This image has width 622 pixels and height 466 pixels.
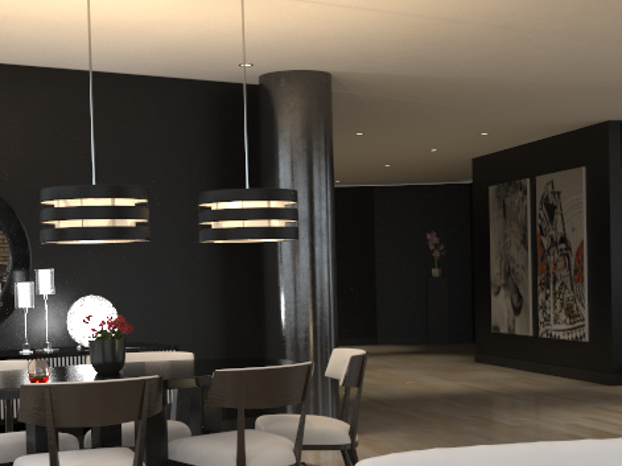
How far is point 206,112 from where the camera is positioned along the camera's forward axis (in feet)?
29.4

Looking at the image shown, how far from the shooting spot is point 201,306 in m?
8.84

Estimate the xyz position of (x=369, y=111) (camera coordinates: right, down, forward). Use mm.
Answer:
(535, -1123, 11000)

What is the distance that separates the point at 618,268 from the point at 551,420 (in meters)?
3.20

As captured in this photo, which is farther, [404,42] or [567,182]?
[567,182]

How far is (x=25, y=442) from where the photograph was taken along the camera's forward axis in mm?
5724

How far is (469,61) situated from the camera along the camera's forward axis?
337 inches

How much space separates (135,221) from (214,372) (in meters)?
1.04

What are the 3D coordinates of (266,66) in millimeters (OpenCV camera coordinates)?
(-328, -1192, 8496)

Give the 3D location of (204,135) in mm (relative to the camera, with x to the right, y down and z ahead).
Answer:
(-818, -740, 8924)

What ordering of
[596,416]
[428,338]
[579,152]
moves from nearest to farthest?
[596,416] → [579,152] → [428,338]

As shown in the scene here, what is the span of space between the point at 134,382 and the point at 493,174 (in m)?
10.8

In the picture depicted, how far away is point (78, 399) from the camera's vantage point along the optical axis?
481cm

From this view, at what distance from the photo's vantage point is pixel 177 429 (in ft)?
20.1

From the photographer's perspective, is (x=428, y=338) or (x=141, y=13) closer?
(x=141, y=13)

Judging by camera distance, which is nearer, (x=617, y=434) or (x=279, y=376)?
(x=279, y=376)

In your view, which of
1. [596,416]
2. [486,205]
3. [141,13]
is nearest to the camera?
[141,13]

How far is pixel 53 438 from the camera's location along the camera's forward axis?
480 cm

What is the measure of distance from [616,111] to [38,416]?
8.14m

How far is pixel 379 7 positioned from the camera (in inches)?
266

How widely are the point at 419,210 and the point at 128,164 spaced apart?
12.0 metres

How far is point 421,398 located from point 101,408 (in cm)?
685

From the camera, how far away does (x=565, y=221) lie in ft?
42.9
